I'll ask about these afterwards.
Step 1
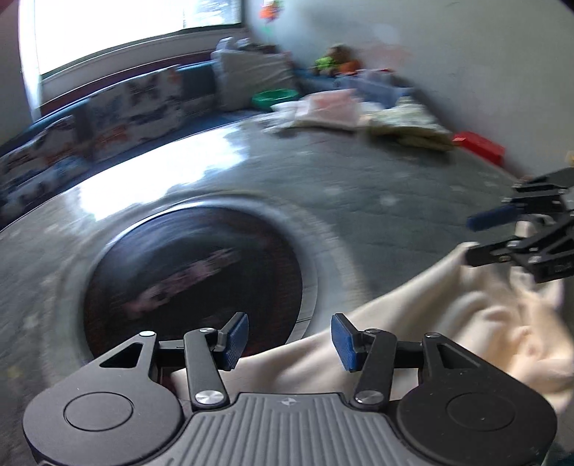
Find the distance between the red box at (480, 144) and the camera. 108.4 cm
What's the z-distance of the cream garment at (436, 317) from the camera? 18.0 cm
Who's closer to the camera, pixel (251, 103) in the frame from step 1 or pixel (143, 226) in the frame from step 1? pixel (143, 226) in the frame from step 1
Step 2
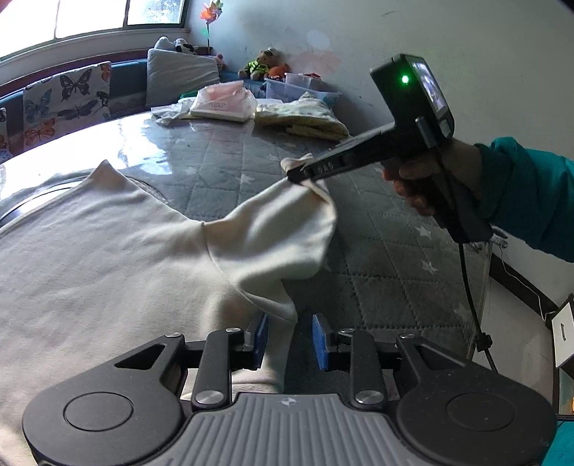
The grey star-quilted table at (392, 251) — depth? 27.3 cm
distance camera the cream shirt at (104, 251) 19.8 cm
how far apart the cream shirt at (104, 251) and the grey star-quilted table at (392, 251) 27.8 cm
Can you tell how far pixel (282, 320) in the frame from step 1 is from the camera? 20.2 cm
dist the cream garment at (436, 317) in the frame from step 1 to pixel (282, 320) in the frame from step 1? 12.0 cm
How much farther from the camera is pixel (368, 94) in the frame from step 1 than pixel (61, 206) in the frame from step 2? 122.6 cm
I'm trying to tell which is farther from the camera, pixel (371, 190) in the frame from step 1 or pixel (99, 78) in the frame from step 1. pixel (99, 78) in the frame from step 1
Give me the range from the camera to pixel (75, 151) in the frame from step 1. 120.9 cm
